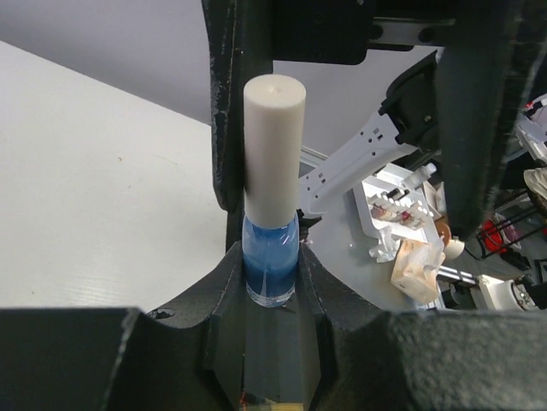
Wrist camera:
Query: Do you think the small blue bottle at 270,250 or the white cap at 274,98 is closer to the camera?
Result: The white cap
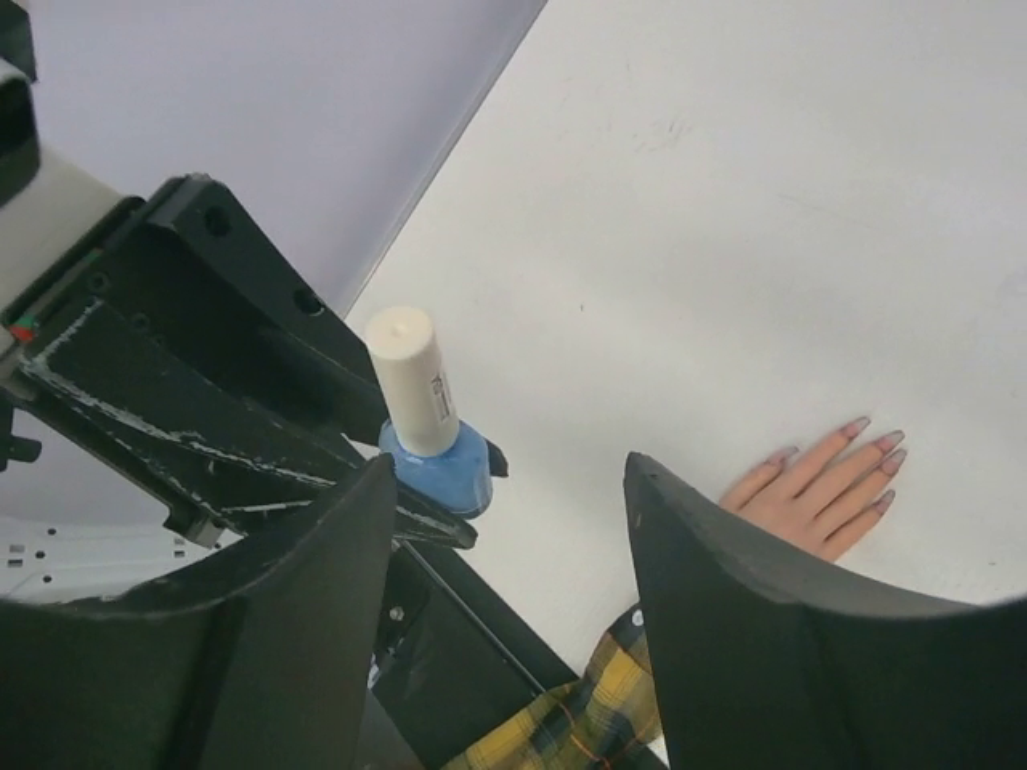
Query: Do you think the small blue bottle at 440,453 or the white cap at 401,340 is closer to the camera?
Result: The white cap
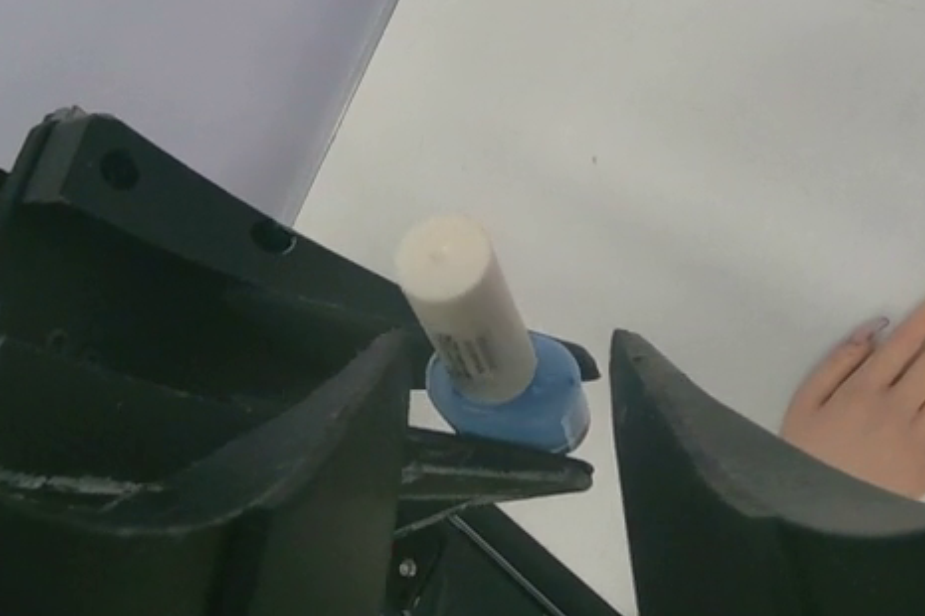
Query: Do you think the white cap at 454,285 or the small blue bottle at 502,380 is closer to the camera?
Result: The white cap
